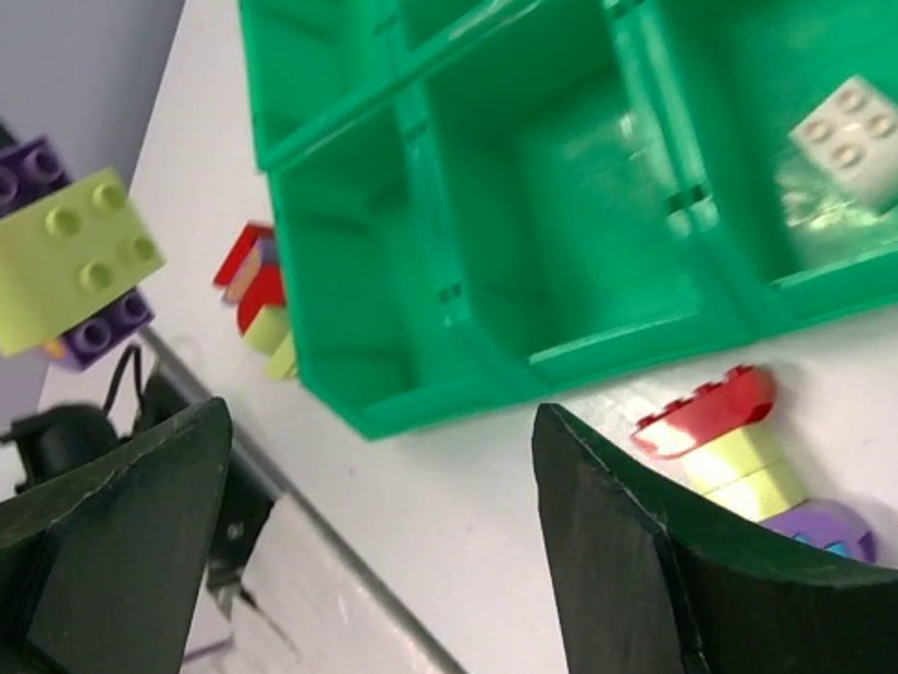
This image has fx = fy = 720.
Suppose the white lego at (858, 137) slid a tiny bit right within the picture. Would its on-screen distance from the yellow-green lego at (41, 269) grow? yes
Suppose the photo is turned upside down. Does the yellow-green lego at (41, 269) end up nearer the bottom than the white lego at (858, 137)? no
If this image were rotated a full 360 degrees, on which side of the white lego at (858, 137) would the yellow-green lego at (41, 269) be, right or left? left
